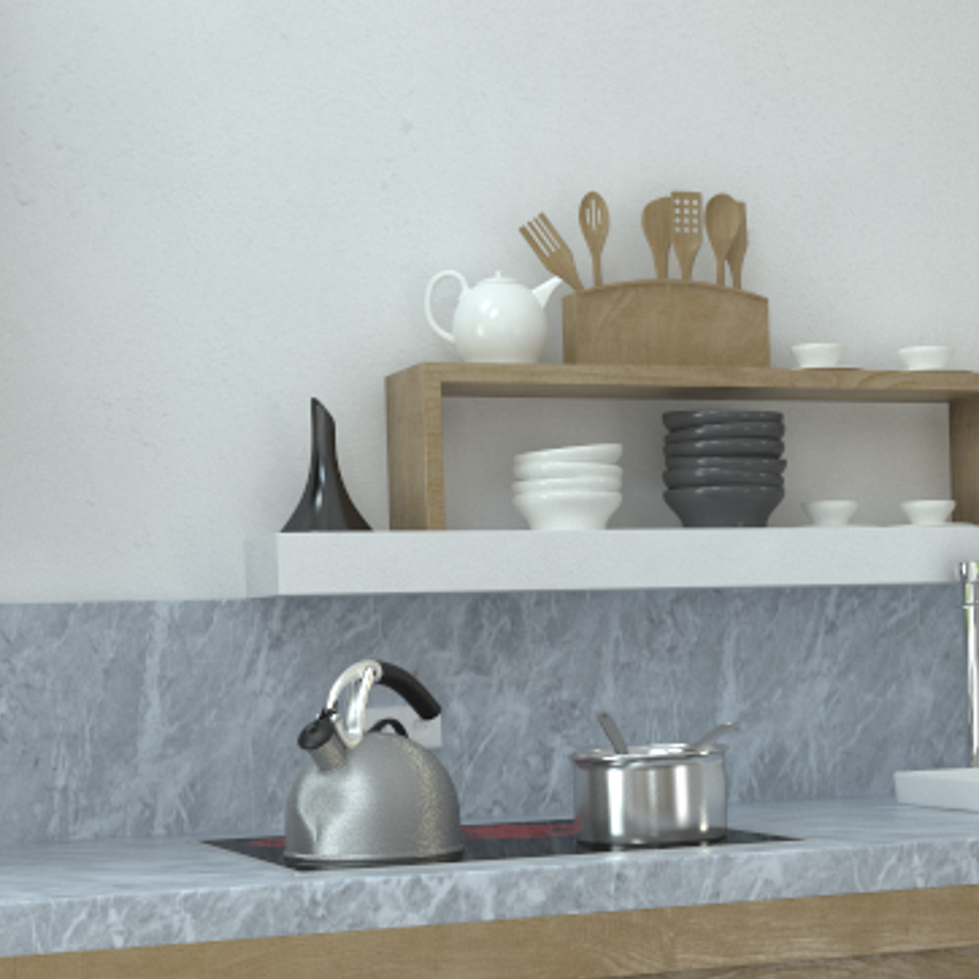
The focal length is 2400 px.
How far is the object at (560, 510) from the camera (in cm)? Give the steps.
Opposite edges: (513, 500), (621, 504)
Physical size ≈ 17.7 cm
Size in pixels = √((621 - 513)² + (504 - 500)²) = 108 px
Distance from the camera = focal length × physical size / size in pixels = 2400 × 17.7 / 108 = 393.3 cm
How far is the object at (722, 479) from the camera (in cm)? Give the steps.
Opposite edges: (662, 475), (783, 480)
Physical size ≈ 20.4 cm
Size in pixels = √((783 - 662)² + (480 - 475)²) = 121 px
Distance from the camera = focal length × physical size / size in pixels = 2400 × 20.4 / 121 = 404.6 cm
